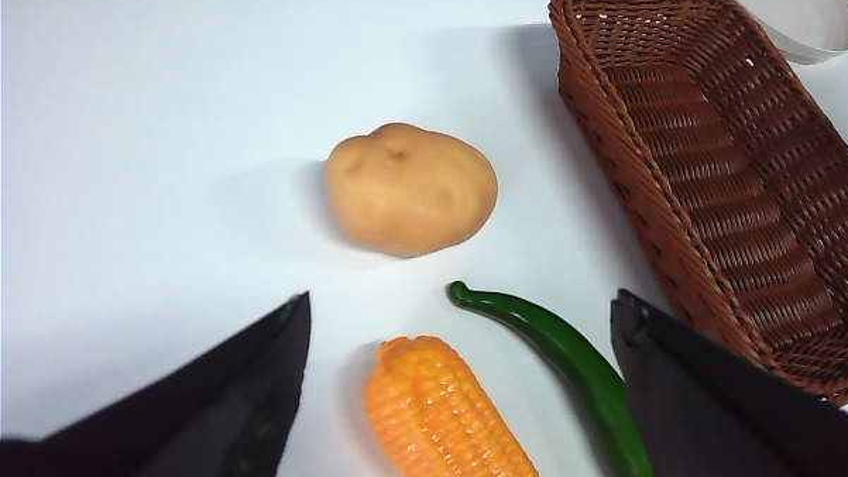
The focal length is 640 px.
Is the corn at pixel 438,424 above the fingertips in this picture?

No

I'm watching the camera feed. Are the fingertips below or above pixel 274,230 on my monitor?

Below

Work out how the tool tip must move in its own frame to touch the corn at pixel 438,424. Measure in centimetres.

1.0 left, 10.6 down and 9.0 forward

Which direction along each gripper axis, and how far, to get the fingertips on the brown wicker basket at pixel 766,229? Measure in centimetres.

20.4 right, 10.7 down and 27.8 forward

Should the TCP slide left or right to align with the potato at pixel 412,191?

left

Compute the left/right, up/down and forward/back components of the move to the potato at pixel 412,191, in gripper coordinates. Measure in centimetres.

2.3 left, 3.6 down and 16.6 forward

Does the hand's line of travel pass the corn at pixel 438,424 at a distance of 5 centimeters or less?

No

